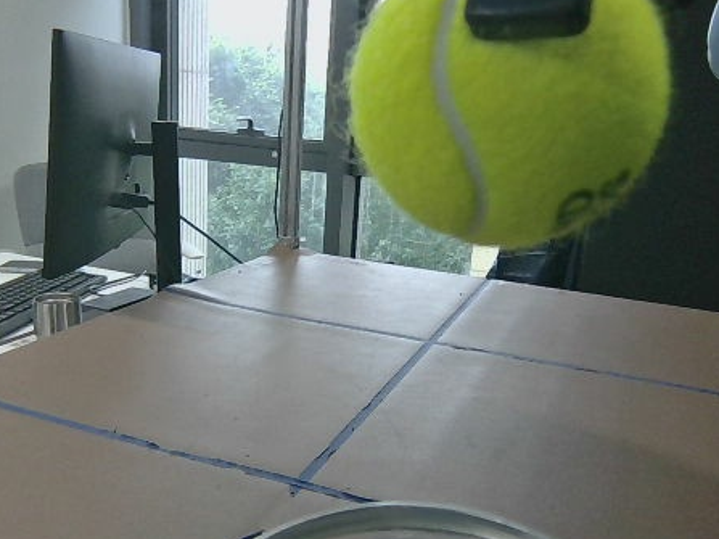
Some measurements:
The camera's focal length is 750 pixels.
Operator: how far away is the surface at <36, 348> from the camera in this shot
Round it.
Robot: 83 cm.
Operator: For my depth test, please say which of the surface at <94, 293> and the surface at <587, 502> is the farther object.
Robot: The surface at <94, 293>.
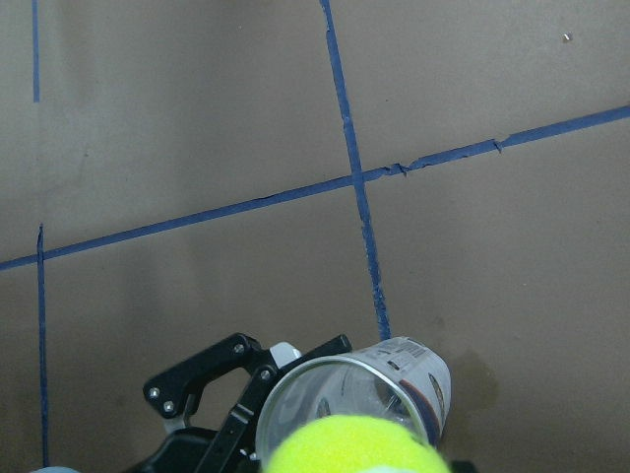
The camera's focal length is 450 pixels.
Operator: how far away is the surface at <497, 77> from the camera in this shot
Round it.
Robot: 41 cm.
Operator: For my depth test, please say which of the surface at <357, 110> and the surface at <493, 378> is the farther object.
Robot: The surface at <357, 110>.
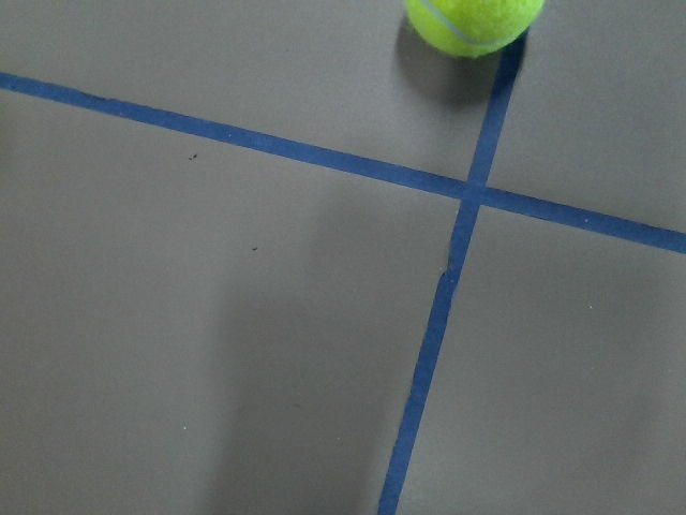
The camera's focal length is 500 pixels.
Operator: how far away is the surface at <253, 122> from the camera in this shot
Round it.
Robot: 28 cm.
